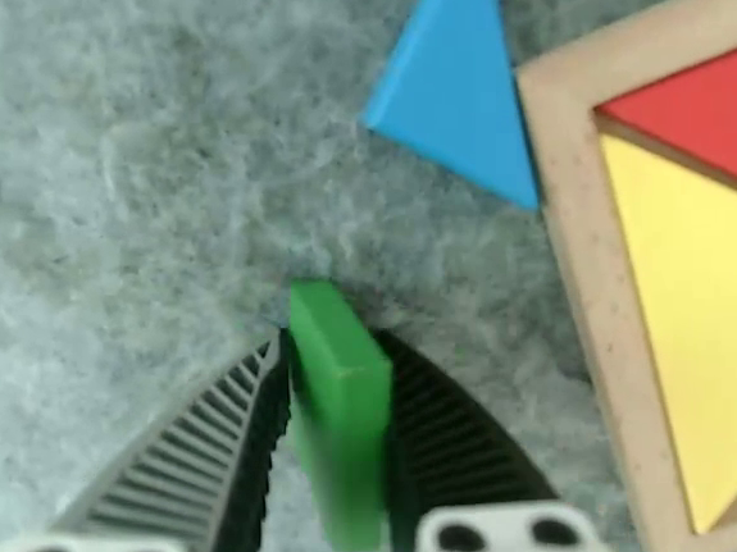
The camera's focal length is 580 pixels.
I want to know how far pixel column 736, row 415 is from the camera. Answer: 12 cm.
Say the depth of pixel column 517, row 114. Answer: 9 cm.
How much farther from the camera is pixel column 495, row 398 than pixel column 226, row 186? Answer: 2 cm.
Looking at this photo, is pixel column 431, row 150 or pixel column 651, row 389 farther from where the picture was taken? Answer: Pixel column 651, row 389.
